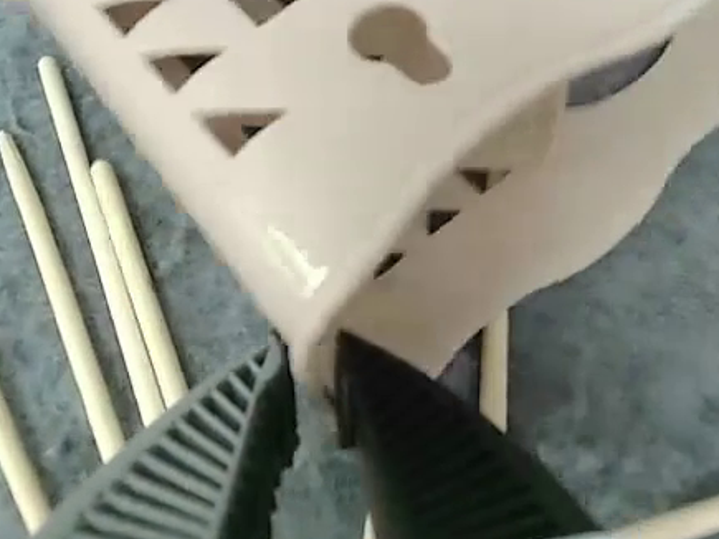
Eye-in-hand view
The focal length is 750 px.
Compare the surface at <70, 225> with the surface at <382, 465>: which one is closer to the camera? Use a full sentence. Looking at the surface at <70, 225> and the surface at <382, 465>, what sits nearer the lens is the surface at <382, 465>.
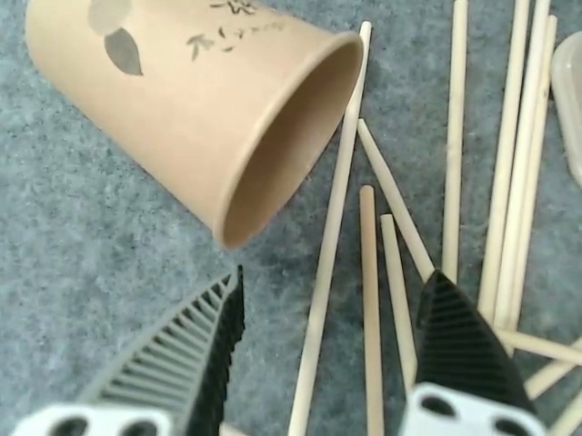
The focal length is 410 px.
Compare the surface at <133, 123> with the wooden chopstick located at <333, 244>: which one is closer to the camera? Use a full sentence. Looking at the surface at <133, 123> and the wooden chopstick located at <333, 244>, what sits nearer the lens is the surface at <133, 123>.
